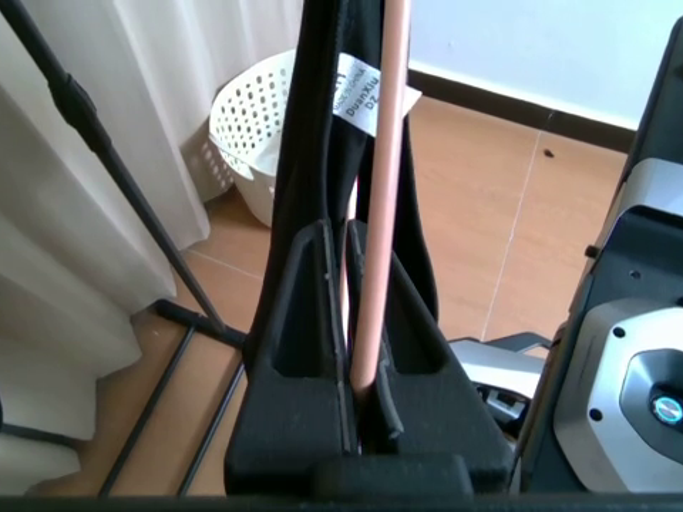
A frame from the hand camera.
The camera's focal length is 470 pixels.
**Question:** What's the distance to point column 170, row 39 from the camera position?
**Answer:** 86.3 centimeters

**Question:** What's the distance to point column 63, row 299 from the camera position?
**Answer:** 80.1 centimeters

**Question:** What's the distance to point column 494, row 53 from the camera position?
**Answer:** 133.3 centimeters

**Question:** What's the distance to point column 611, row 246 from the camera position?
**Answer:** 34.4 centimeters

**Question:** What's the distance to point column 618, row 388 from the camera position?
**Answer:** 28.3 centimeters

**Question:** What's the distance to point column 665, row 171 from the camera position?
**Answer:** 33.7 centimeters

